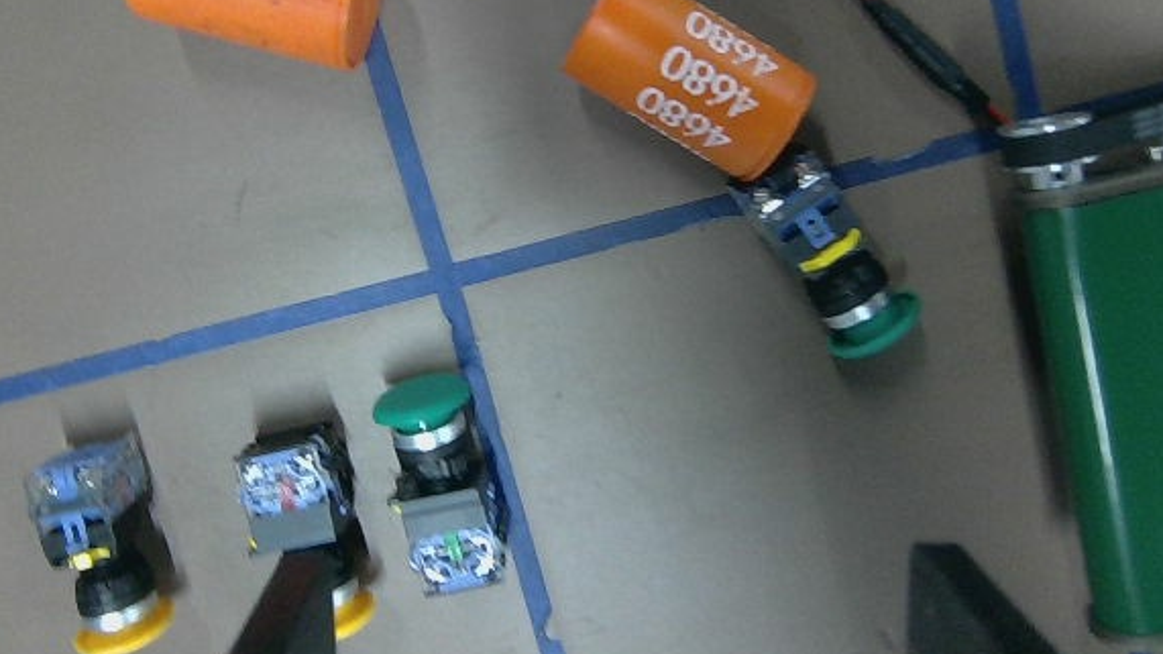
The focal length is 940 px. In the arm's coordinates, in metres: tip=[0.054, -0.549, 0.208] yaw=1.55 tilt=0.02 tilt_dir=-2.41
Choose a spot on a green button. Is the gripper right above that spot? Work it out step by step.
Green button: pixel (422, 402)
Spot straight below the gripper: (580, 317)
Offset right in the image ~ -0.060 m
Offset up in the image ~ -0.025 m
Image right, in the arm's axes = (cos(yaw), sin(yaw)) = (cos(1.55), sin(1.55)) = (0.021, 1.000)
Image up, in the arm's axes = (-sin(yaw), cos(yaw)) = (-1.000, 0.021)
Move = offset right * image right + offset up * image up = -0.060 * (0.021, 1.000) + (-0.025) * (-1.000, 0.021) = (0.024, -0.061) m
Goal = tip + move = (0.054, -0.549) + (0.024, -0.061) = (0.078, -0.610) m
Distance to move = sqrt(0.024**2 + (-0.061)**2) = 0.066 m
Lined up (within 0.02 m)? 0.066 >= 0.02, so no
